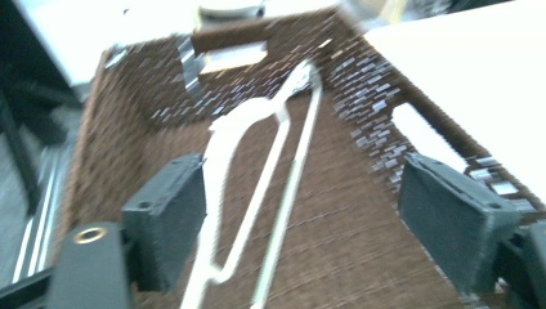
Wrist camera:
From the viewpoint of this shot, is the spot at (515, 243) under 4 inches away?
yes
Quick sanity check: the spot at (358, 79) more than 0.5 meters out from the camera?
no
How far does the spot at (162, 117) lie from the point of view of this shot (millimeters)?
From the lens, the spot at (162, 117) is about 354 millimeters away.
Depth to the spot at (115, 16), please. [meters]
In camera coordinates, the spot at (115, 16) has a depth of 1.153 meters.
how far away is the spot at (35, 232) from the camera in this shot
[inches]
From where the picture was taken, the spot at (35, 232) is about 37.5 inches away.
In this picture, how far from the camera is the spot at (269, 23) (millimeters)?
In this image, the depth of the spot at (269, 23) is roughly 309 millimeters.
